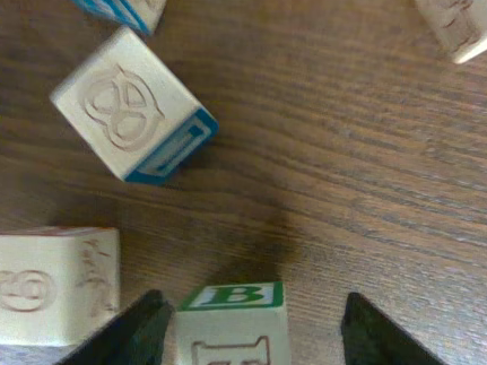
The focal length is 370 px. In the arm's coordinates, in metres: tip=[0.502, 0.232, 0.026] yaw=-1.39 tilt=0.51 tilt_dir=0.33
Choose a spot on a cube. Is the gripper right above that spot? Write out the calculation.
Cube: pixel (45, 269)
Where the gripper would land: (251, 310)
Gap right in the image ≈ -0.057 m
Gap up in the image ≈ 0.009 m
Image right, in the arm's axes = (cos(yaw), sin(yaw)) = (cos(-1.39), sin(-1.39)) = (0.180, -0.984)
Image up, in the arm's axes = (-sin(yaw), cos(yaw)) = (0.984, 0.180)
Move = gap right × image right + gap up × image up = -0.057 × (0.180, -0.984) + 0.009 × (0.984, 0.180) = (-0.001, 0.058) m
New position = tip + move = (0.502, 0.232) + (-0.001, 0.058) = (0.501, 0.290) m
Distance to move = √((-0.001)² + 0.058²) = 0.058 m
Lined up (within 0.02 m)? 0.058 ≥ 0.02, so no
